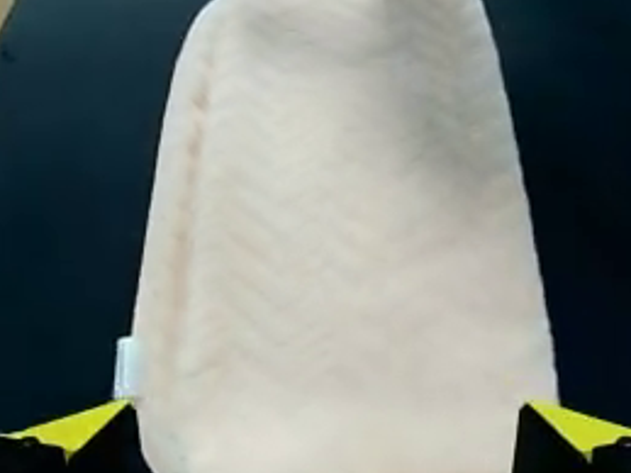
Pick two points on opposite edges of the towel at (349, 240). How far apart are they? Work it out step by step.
Physical size ~ 19.7 cm
Edge pixels: (142, 275), (527, 211)
Size in pixels = sqrt((527 - 142)**2 + (275 - 211)**2) = 390 px
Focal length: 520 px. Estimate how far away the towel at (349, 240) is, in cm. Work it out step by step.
Depth = focal length * physical size / size in pixels = 520 * 19.7 / 390 = 26.3 cm
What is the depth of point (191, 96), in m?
0.287
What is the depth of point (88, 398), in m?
0.229
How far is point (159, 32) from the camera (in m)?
0.327
